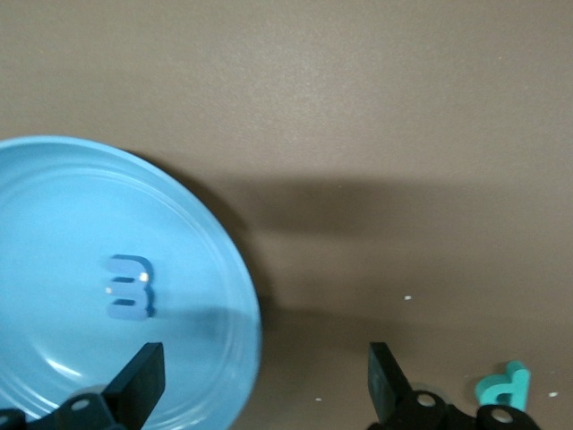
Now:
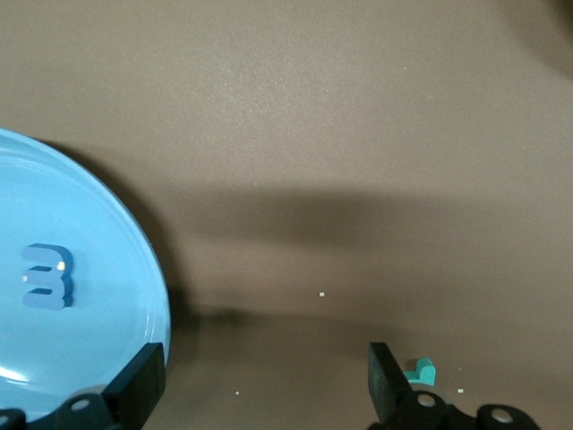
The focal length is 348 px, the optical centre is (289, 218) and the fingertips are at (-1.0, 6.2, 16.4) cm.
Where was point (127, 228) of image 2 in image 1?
[210, 236]
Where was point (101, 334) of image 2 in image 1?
[182, 344]
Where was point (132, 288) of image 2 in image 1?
[211, 297]
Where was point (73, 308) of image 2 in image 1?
[155, 319]
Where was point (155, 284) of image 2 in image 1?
[236, 291]
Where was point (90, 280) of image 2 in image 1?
[171, 290]
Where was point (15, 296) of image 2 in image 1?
[99, 308]
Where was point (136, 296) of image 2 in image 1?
[216, 305]
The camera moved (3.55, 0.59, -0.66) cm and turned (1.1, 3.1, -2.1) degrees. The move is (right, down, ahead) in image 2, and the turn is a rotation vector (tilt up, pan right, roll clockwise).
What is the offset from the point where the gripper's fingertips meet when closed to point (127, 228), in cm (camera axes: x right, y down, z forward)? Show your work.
In image 1: (210, 236)
Lens distortion: small
Corrected for the turn = (210, 236) rotated by (-1.1, -3.1, 2.1) degrees = (189, 240)
Shift in x = 189 − 127 = 62 px
Pixels from centre = 189 − 289 = -100 px
Depth = (focal length × move right − pixels from centre × move ahead) / shift = (348 × 3.55 − (-100) × (-0.66)) / 62 = (1235.4 − 66) / 62 = 1169.4 / 62 = 18.9 cm
Right of the camera = (x − centre x) × depth / focal length = (127 − 289) × 18.9 / 348 = -8.8 cm
Down from the camera = (y − centre y) × depth / focal length = (228 − 218) × 18.9 / 348 = 0.5 cm
Offset = (right, down, depth) − fingertips = (-8.8, 0.5, 18.9) − (-1.0, 6.2, 16.4) = (-7.8, -5.7, 2.5) cm
Is that point where the fingertips would close? no
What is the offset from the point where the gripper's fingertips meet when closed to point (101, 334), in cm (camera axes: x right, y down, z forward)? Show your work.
In image 1: (182, 344)
Lens distortion: small
Corrected for the turn = (182, 344) rotated by (-1.1, -3.1, 2.1) degrees = (155, 350)
Shift in x = 155 − 101 = 54 px
Pixels from centre = 155 − 289 = -134 px
Depth = (focal length × move right − pixels from centre × move ahead) / shift = (348 × 3.55 − (-134) × (-0.66)) / 54 = (1235.4 − 88.44) / 54 = 1146.96 / 54 = 21.2 cm
Right of the camera = (x − centre x) × depth / focal length = (101 − 289) × 21.2 / 348 = -11.5 cm
Down from the camera = (y − centre y) × depth / focal length = (334 − 218) × 21.2 / 348 = 7.1 cm
Offset = (right, down, depth) − fingertips = (-11.5, 7.1, 21.2) − (-1.0, 6.2, 16.4) = (-10.5, 0.9, 4.8) cm
Is that point where the fingertips would close? no
